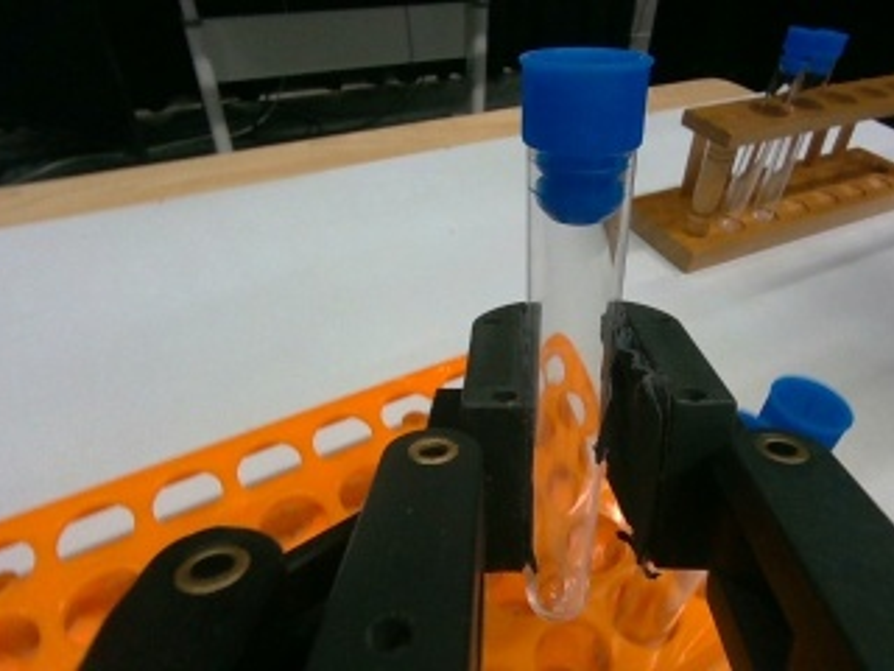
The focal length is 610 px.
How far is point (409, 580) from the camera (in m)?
0.053
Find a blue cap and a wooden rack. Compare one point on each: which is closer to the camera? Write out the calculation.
Blue cap: pixel (803, 412), depth: about 11.9 cm
Wooden rack: pixel (847, 185), depth: about 43.2 cm
Depths: 11.9 < 43.2
Closer: blue cap
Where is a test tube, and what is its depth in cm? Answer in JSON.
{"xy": [585, 85], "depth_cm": 6.0}
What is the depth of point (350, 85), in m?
2.148
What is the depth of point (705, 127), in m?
0.314
